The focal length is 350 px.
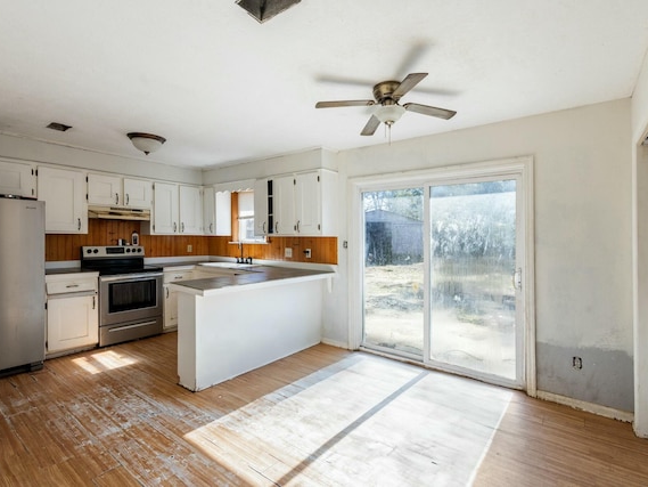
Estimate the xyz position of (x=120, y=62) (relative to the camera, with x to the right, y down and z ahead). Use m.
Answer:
(-1.29, -1.15, 2.22)

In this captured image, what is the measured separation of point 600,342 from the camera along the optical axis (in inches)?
114

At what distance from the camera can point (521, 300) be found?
329 centimetres

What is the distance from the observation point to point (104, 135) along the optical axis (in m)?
3.80

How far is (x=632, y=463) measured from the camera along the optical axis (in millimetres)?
2243

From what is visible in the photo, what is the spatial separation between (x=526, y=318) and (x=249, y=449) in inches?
102

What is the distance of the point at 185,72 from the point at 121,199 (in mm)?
3071

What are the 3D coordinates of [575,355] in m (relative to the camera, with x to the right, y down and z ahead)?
(2.13, 0.94, 3.00)

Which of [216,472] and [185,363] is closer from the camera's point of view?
[216,472]

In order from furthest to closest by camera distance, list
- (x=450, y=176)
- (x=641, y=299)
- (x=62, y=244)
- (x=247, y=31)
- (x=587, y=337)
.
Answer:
(x=62, y=244)
(x=450, y=176)
(x=587, y=337)
(x=641, y=299)
(x=247, y=31)

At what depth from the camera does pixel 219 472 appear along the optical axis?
2108 mm

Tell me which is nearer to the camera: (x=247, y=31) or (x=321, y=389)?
(x=247, y=31)

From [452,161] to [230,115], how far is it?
2.23m

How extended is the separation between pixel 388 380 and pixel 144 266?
12.4 ft

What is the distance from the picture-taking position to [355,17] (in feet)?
5.84

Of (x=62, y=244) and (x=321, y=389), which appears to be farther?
(x=62, y=244)

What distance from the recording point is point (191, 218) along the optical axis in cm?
565

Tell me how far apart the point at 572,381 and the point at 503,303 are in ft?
2.65

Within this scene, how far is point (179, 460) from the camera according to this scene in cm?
222

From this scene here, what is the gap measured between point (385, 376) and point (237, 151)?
3.23 metres

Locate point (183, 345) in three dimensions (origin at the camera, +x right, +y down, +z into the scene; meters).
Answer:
(-1.32, 0.96, 3.31)

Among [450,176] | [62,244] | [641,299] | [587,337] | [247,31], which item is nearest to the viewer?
[247,31]

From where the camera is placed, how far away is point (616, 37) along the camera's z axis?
195 centimetres
